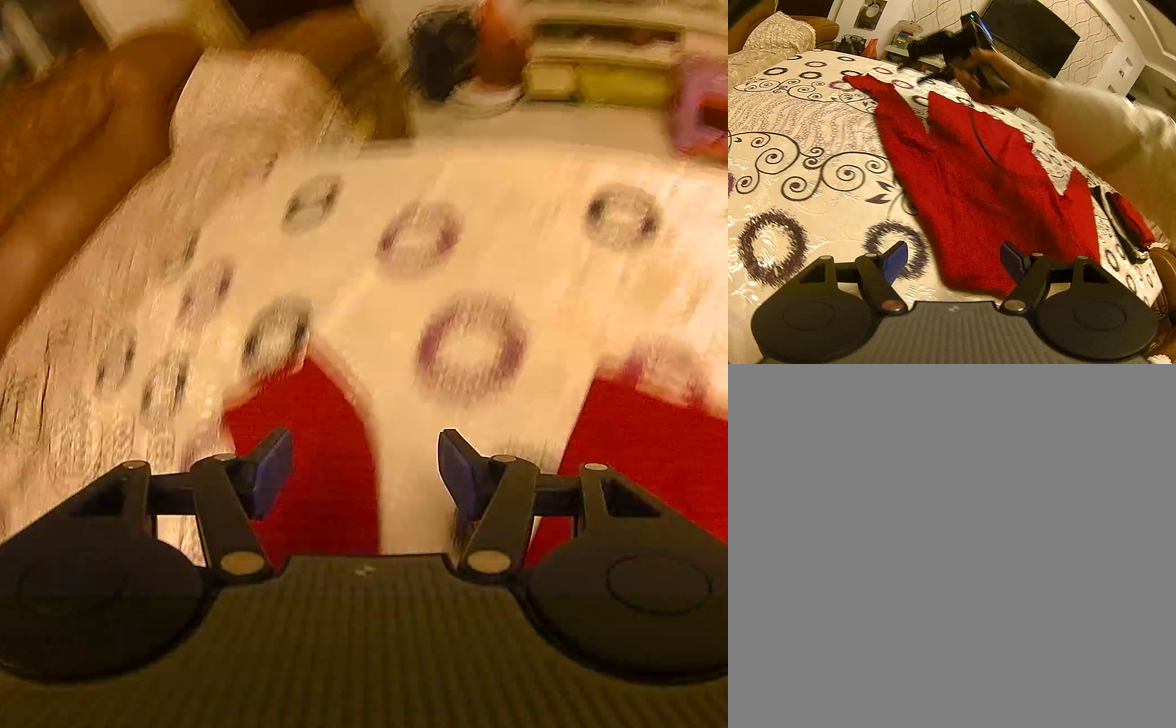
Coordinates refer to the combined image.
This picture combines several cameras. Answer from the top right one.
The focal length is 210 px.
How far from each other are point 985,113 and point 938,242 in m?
0.503

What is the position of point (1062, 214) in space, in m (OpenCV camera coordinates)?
(0.209, 0.041, 0.363)

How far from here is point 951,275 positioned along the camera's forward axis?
17.4 centimetres

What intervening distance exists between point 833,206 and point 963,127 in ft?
1.088

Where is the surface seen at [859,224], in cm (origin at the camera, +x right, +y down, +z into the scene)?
(-8.6, 2.8, 17.5)

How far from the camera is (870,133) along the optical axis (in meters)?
0.278

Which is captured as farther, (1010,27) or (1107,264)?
(1010,27)

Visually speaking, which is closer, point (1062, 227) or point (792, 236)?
point (792, 236)

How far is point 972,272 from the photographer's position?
0.616 feet

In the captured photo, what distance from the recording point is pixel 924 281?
0.543 feet

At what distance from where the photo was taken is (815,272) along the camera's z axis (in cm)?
7.2

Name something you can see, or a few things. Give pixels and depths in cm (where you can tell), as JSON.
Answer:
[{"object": "lace cover", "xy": [781, 35]}, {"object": "patterned bedspread", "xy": [798, 168], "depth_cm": 17.7}, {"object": "red sweater", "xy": [980, 179], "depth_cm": 31.4}]

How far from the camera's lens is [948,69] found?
0.337 m

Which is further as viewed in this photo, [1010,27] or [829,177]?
[1010,27]

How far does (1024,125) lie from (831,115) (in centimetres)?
71.0

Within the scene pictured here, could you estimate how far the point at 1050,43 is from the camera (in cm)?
168.2

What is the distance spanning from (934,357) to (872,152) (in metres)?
0.252

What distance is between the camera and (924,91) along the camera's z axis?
51.5 centimetres
